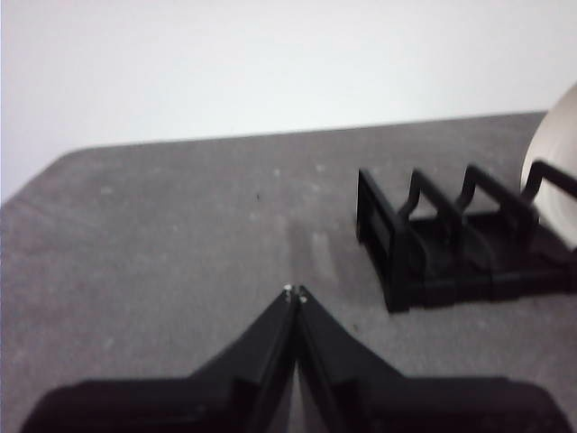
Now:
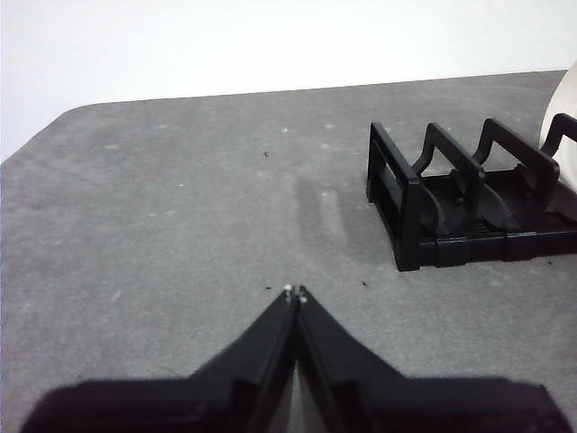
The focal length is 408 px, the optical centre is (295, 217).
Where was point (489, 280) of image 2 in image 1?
[476, 322]
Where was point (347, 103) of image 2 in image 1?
[337, 145]
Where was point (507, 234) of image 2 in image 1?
[492, 276]
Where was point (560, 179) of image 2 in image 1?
[540, 222]
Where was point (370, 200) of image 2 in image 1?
[360, 242]
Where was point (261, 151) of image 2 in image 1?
[254, 193]
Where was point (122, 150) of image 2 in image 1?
[117, 193]
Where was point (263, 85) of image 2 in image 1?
[256, 128]
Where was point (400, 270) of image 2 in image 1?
[390, 312]
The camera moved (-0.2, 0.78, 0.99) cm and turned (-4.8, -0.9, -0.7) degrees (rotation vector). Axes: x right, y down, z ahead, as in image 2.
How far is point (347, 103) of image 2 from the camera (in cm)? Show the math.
In image 1: (337, 145)
Lens distortion: small
With the camera's turn undone = (337, 145) rotated by (4.8, 0.9, 0.7) degrees = (345, 110)
Disparity in y = 110 - 103 = 7 px, too small to triangulate
Estimated depth ≈ 66.7 cm
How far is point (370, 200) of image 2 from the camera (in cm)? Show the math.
In image 1: (360, 242)
Lens distortion: small
With the camera's turn undone = (360, 242) rotated by (4.8, 0.9, 0.7) degrees = (366, 209)
Disparity in y = 209 - 200 = 9 px, too small to triangulate
Estimated depth ≈ 40.2 cm
